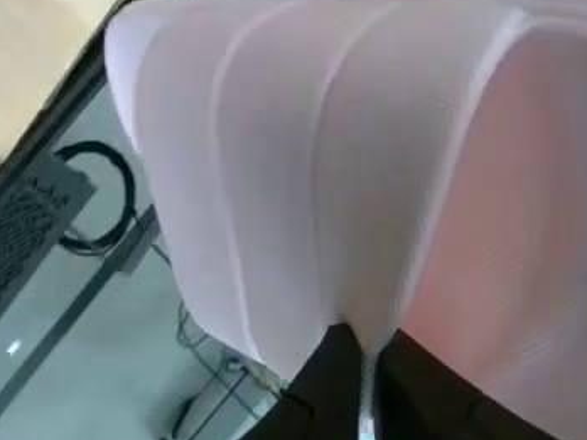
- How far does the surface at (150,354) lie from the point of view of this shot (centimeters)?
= 220.8
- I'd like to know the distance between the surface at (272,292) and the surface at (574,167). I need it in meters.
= 0.075
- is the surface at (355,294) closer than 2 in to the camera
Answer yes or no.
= No.
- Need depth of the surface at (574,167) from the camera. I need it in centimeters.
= 12.3
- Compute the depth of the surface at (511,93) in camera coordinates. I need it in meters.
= 0.119
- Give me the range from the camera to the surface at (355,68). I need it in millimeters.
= 103
